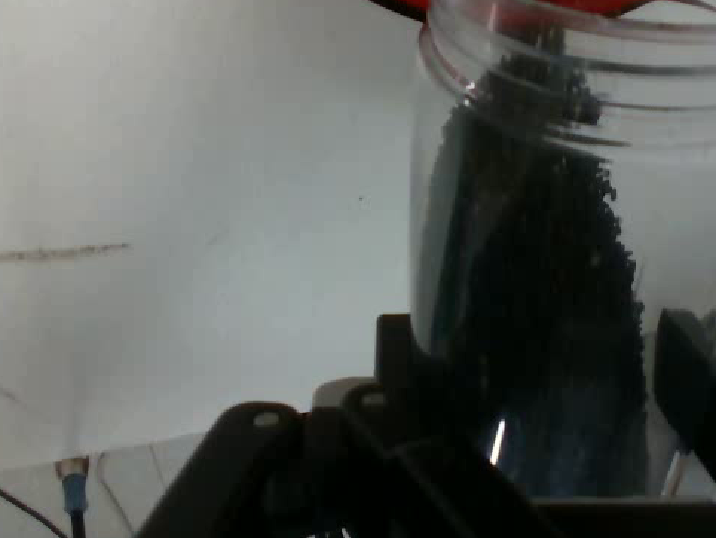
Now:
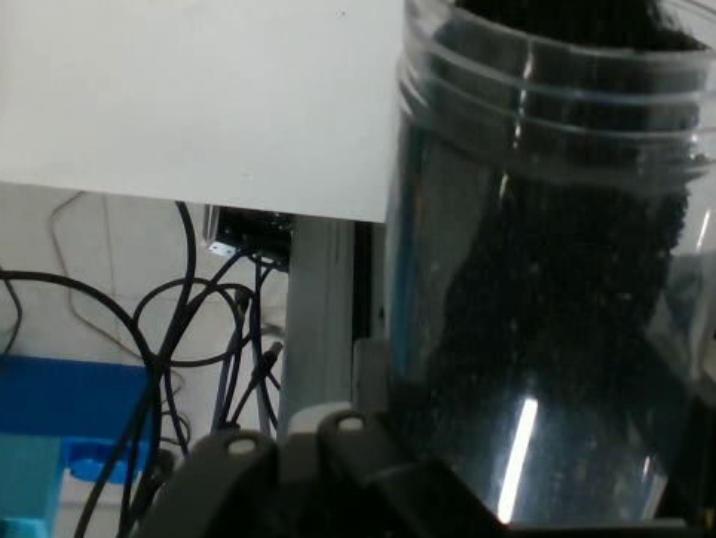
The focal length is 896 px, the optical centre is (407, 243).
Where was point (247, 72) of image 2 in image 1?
[279, 280]
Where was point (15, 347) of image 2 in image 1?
out of view
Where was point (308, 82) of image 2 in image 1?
[340, 271]
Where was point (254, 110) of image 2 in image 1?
[295, 314]
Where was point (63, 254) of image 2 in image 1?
[117, 506]
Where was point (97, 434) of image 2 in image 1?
out of view
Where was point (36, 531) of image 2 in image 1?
out of view
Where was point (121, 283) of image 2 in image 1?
hidden
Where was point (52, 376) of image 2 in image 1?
out of view
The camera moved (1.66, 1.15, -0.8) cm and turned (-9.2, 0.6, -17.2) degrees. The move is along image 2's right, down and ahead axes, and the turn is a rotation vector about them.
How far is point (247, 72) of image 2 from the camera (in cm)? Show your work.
In image 1: (279, 280)
Lens distortion: small
Corrected for the turn = (279, 280) rotated by (9.2, -0.6, 17.2) degrees = (285, 96)
Shift in x = 285 - 247 = 38 px
Pixels from centre = 285 - 407 = -122 px
Depth = (focal length * move right - pixels from centre * move ahead) / shift = (896 * 1.66 - (-122) * (-0.8)) / 38 = (1487.36 - 97.6) / 38 = 1389.76 / 38 = 36.6 cm
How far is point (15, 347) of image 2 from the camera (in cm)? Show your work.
In image 1: out of view, so can't triangulate
Depth by eye ≈ 163.3 cm
